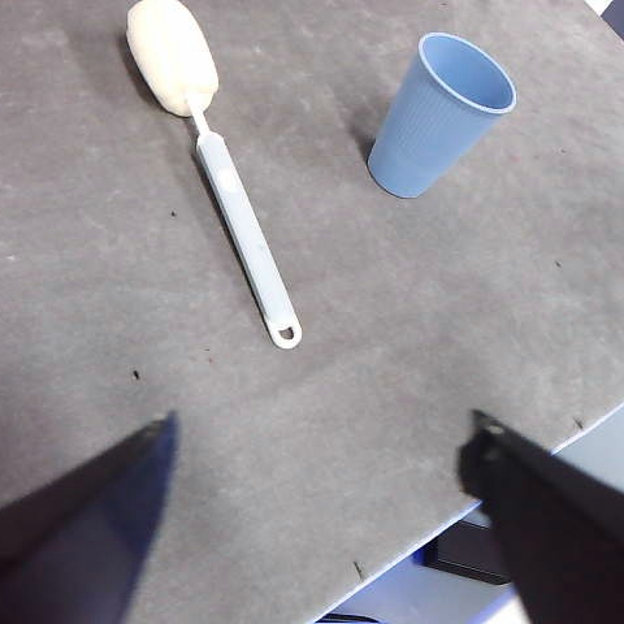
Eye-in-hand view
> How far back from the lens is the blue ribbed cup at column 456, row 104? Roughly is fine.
The blue ribbed cup at column 456, row 104 sits about 42 cm away.
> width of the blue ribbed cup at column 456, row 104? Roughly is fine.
Close to 7 cm.
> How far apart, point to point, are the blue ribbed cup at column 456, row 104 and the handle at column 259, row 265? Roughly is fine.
approx 18 cm
